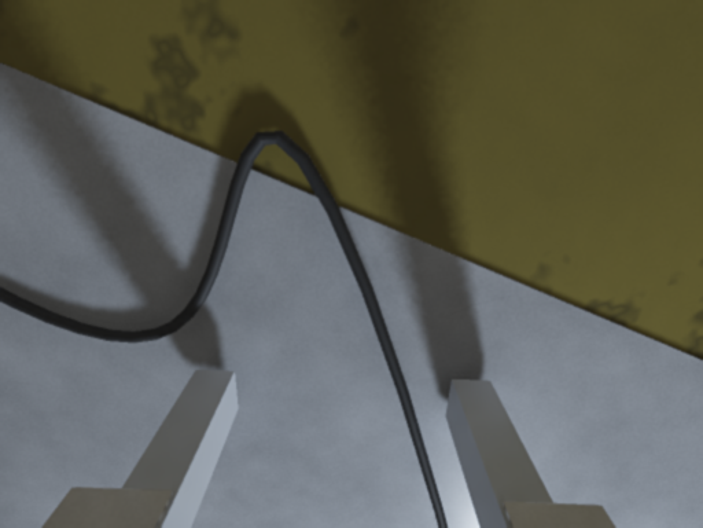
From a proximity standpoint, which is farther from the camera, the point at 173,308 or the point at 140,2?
the point at 173,308

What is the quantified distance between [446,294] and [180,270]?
9.1 centimetres

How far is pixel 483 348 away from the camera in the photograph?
130mm

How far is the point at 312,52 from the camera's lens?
101 millimetres

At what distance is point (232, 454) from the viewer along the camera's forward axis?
154 mm

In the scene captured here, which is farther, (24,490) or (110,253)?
(24,490)

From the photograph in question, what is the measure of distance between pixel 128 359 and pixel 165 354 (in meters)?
0.015

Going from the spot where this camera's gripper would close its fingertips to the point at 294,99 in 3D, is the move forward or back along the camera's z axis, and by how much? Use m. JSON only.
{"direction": "back", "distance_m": 0.030}

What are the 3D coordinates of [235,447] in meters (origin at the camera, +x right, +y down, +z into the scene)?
(-0.048, 0.076, 0.153)

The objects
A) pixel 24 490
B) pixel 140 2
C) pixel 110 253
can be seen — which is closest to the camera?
pixel 140 2

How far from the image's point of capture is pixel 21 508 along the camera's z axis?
0.566 ft

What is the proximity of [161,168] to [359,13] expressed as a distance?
7.3cm

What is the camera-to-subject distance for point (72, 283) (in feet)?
0.424

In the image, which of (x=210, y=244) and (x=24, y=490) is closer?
(x=210, y=244)

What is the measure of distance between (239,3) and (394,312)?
101 mm

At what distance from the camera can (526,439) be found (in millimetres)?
144

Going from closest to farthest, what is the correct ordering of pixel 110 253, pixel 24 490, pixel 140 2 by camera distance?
pixel 140 2 < pixel 110 253 < pixel 24 490

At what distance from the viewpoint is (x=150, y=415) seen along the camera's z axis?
5.86 inches

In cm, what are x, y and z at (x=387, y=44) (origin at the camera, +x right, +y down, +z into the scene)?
(1.0, -5.9, 10.0)

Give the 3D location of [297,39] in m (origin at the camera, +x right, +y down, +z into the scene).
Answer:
(-0.015, -0.061, 0.100)

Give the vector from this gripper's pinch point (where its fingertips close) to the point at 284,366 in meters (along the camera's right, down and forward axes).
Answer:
(-0.022, -0.009, 0.001)

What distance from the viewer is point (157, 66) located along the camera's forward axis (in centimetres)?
10.5

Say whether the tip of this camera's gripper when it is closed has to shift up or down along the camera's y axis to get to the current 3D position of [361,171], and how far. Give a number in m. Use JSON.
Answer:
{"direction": "up", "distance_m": 0.075}

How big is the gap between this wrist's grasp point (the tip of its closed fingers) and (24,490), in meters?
0.160

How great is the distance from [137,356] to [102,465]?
63mm

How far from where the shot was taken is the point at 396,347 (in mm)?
132

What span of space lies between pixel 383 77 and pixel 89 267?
11.5cm
